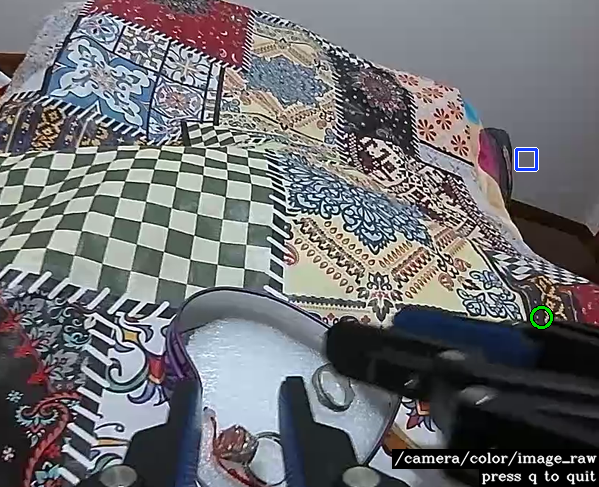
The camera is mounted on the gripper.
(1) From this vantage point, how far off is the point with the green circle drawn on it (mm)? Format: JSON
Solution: {"result_mm": 292}
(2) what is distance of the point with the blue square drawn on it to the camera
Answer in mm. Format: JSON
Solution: {"result_mm": 1761}
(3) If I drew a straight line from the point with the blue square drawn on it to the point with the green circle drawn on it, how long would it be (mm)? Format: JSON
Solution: {"result_mm": 1728}
